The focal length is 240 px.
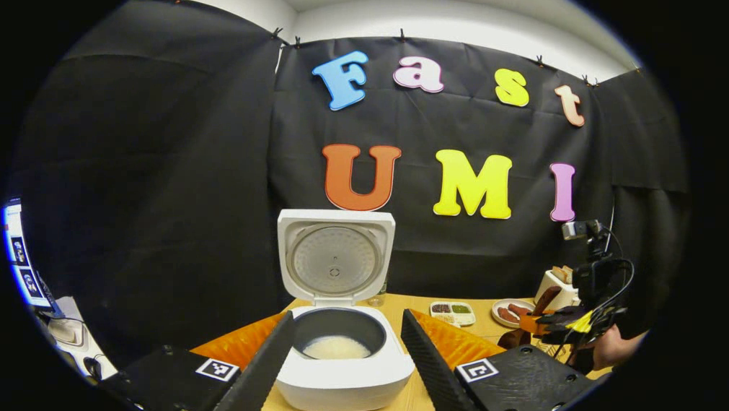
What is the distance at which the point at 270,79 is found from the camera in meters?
0.831

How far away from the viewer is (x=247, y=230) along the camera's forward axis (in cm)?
80.0

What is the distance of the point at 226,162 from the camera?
706 mm

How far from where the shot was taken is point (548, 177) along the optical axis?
764 mm

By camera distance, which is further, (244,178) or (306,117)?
(306,117)

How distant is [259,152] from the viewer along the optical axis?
83.9 cm

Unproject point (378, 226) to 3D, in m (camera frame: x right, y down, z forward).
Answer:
(0.025, 0.044, 0.422)

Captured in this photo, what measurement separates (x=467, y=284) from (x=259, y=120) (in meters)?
1.142

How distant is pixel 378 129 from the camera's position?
34.16 inches

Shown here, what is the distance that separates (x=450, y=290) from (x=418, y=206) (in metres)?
0.413

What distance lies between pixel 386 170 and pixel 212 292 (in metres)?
0.844

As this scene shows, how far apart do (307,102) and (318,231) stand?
764mm

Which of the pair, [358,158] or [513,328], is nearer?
[513,328]

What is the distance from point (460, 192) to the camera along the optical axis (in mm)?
824

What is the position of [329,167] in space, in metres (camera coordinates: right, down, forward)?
(-0.136, -0.172, 0.888)

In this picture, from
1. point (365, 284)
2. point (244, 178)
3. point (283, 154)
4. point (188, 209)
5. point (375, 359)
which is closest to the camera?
point (375, 359)

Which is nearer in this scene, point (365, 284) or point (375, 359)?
point (375, 359)

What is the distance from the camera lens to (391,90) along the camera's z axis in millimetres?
850

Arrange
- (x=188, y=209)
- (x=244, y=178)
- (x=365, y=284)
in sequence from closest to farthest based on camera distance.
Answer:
(x=365, y=284)
(x=188, y=209)
(x=244, y=178)

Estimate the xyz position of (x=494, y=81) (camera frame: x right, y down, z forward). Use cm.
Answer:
(59.2, -64.0, 77.3)

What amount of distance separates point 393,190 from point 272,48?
38.34 inches

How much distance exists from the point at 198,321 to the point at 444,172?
44.23 inches

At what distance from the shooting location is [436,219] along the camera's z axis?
2.744 ft
